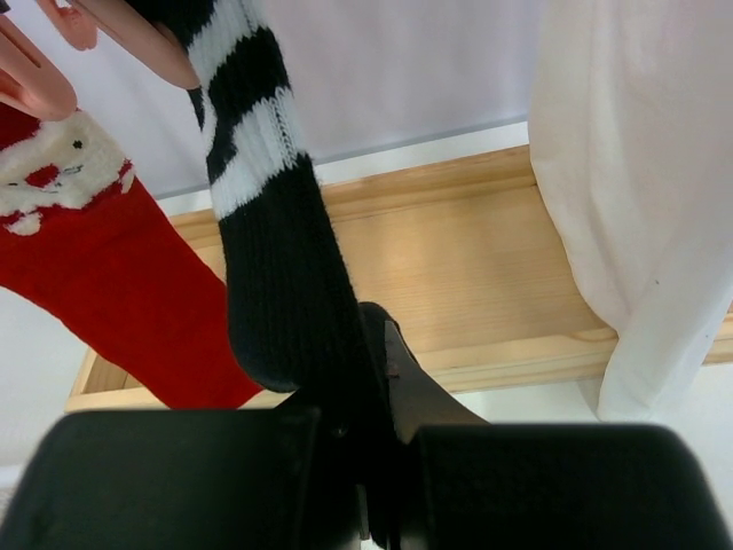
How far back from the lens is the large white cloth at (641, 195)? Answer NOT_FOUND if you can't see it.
28.7 cm.
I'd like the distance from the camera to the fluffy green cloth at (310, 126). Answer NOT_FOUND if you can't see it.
NOT_FOUND
